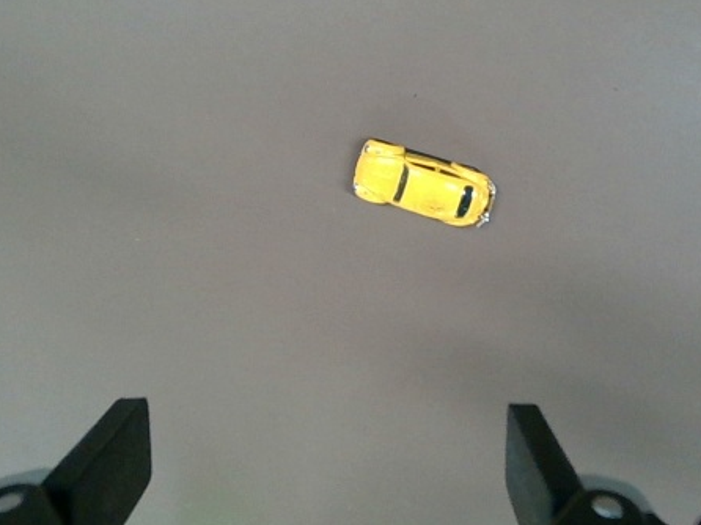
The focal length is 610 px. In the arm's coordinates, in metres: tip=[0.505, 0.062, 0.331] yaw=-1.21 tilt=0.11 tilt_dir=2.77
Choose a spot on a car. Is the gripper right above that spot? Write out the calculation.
Car: pixel (425, 181)
Spot straight below the gripper: (385, 192)
Offset right in the image ≈ 0.030 m
Offset up in the image ≈ 0.009 m
Image right, in the arm's axes = (cos(yaw), sin(yaw)) = (cos(-1.21), sin(-1.21)) = (0.353, -0.936)
Image up, in the arm's axes = (-sin(yaw), cos(yaw)) = (0.936, 0.353)
Move = offset right × image right + offset up × image up = 0.030 × (0.353, -0.936) + 0.009 × (0.936, 0.353) = (0.019, -0.025) m
New position = tip + move = (0.505, 0.062) + (0.019, -0.025) = (0.524, 0.037) m
Distance to move = √(0.019² + (-0.025)²) = 0.031 m
Lined up (within 0.02 m)? 0.031 ≥ 0.02, so no
